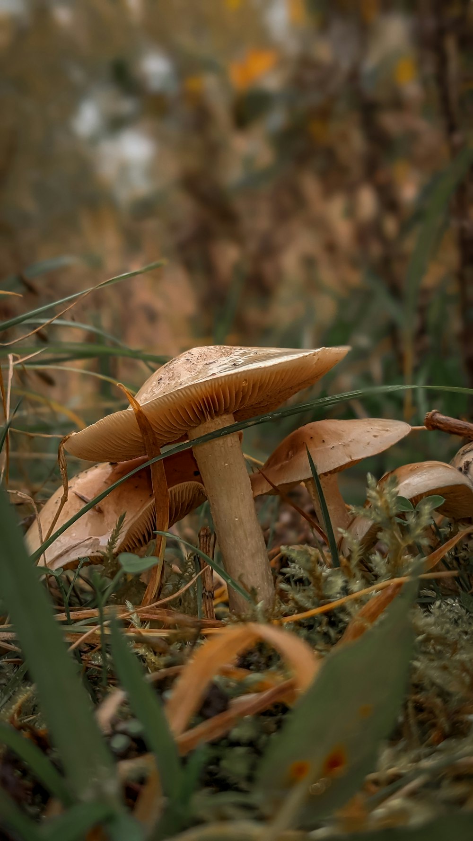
Checking: how far is the mushroom cap at column 206, row 395 from my camera right now?
Answer: 0.154 m
Which is at a greater distance from the camera, the point at column 323, row 689 or the point at column 437, row 700?
Answer: The point at column 437, row 700
Tell me the distance from the viewpoint to the point at column 72, row 547.
Answer: 0.166 m
For the log: distance between the point at column 249, row 529 and the mushroom cap at column 206, row 395?
Answer: 0.035 m
The point at column 249, row 529 is less than 0.3 m from camera, true? (Y/N)
Answer: Y
